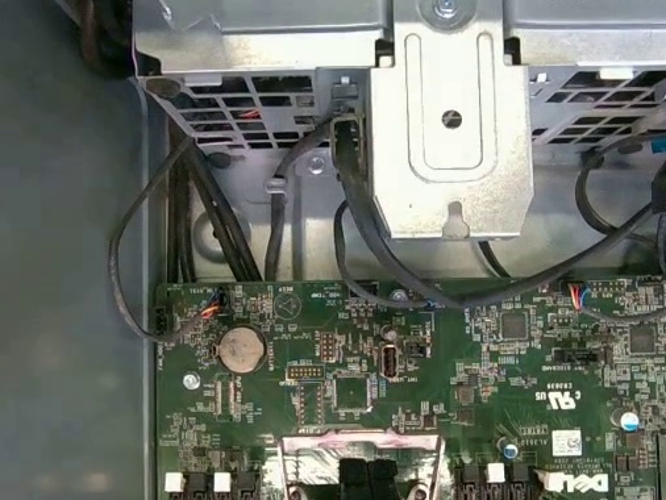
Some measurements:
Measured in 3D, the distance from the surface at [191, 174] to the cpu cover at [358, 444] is 14.5 cm.
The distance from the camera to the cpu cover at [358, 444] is 22.5 cm.
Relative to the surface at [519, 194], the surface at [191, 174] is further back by 9.0 cm.
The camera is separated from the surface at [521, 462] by 22.1 cm.
